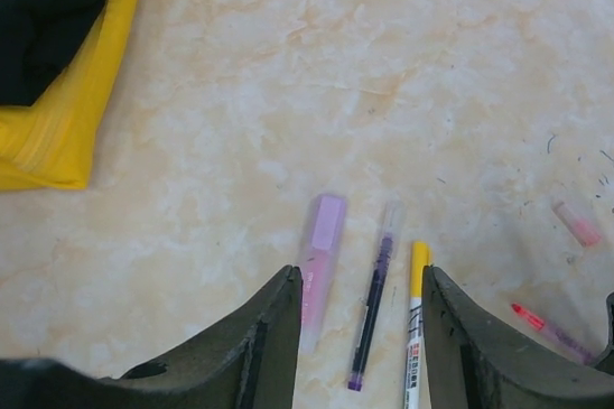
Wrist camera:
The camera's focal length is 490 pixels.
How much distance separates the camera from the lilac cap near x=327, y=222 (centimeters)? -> 35.6 cm
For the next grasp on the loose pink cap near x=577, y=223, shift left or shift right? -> right
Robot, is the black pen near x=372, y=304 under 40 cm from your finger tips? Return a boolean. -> true
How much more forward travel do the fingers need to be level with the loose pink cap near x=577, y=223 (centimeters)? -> 16.7 cm
